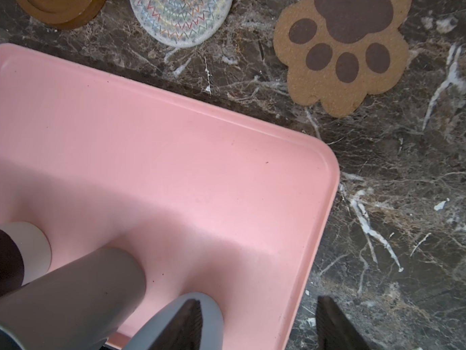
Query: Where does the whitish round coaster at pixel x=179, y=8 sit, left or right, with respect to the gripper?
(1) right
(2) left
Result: (2)
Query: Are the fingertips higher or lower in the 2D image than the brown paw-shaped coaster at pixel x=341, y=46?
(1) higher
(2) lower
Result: (2)
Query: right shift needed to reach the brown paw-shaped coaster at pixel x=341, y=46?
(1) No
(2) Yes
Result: (2)
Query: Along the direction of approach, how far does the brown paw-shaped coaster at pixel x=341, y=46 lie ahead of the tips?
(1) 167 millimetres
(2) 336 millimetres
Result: (1)
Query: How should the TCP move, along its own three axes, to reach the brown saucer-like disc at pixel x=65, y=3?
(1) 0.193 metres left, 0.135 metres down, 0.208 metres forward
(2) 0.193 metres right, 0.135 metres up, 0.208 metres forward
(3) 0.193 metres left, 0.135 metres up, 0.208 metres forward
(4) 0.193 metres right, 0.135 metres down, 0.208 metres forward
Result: (3)
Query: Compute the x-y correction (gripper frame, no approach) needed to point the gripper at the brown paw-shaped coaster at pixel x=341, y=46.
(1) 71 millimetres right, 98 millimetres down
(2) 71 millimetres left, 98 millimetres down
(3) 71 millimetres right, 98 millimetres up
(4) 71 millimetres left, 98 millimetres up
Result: (3)
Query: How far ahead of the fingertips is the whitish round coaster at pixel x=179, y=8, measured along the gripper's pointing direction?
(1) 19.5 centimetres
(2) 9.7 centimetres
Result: (1)
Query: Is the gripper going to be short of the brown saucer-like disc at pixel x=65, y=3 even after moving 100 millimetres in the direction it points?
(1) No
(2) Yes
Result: (2)
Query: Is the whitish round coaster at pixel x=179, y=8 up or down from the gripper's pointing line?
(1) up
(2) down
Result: (1)
